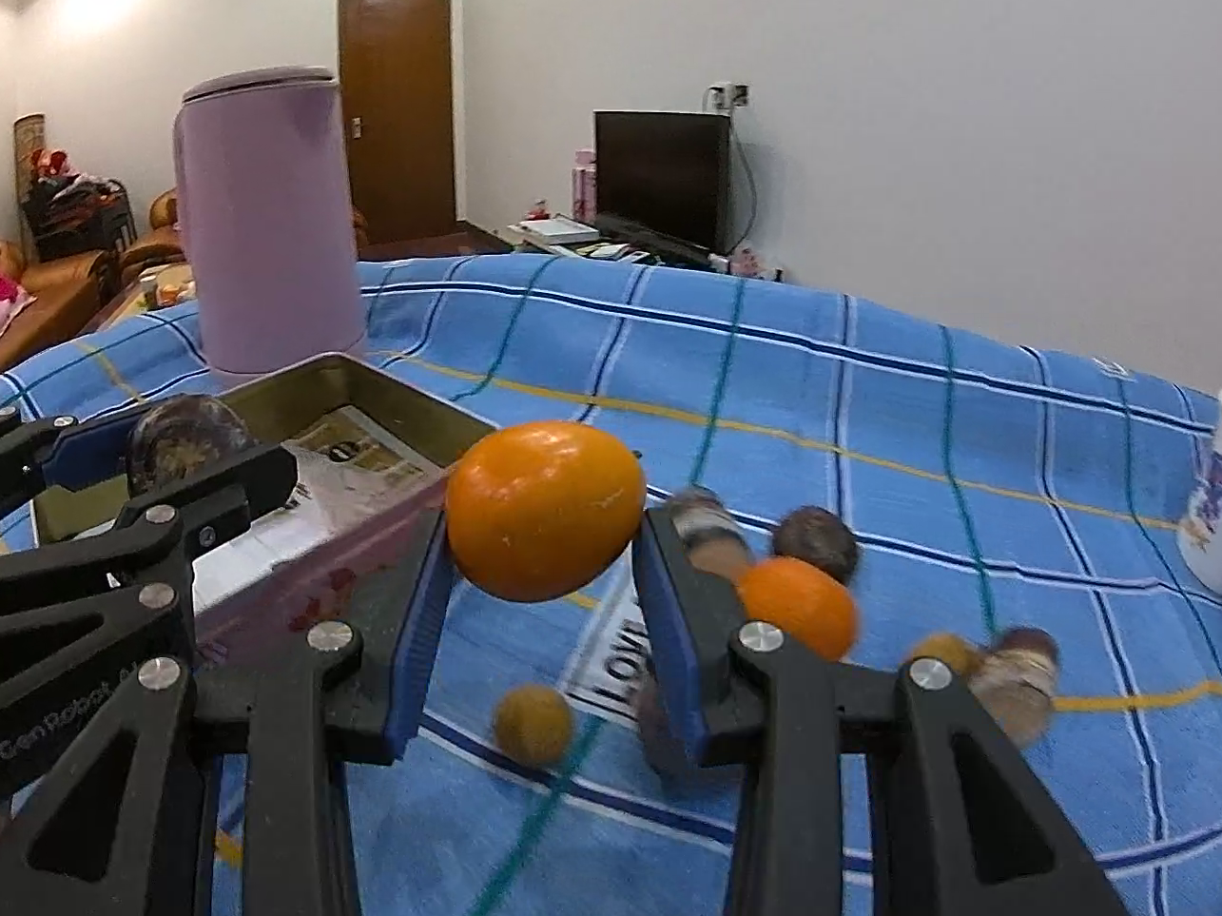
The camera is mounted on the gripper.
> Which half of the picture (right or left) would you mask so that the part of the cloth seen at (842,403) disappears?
right
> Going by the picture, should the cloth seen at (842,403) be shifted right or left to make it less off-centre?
left
